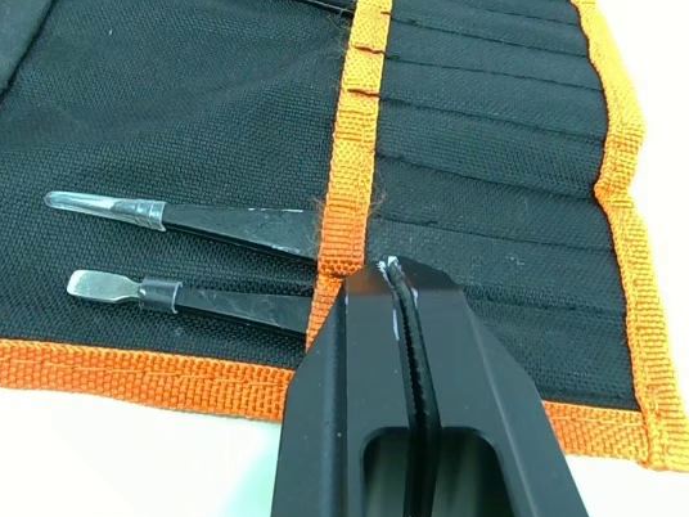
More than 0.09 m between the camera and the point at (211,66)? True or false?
True
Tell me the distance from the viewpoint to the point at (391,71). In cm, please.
12.9 cm
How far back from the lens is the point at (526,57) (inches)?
5.3 in
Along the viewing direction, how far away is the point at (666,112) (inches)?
5.1 in
